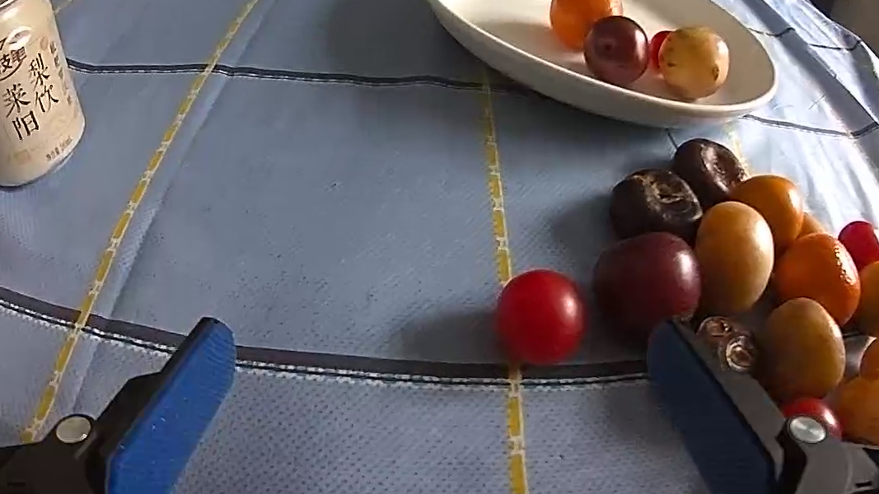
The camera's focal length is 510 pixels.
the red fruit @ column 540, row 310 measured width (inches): 1
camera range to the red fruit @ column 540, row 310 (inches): 6
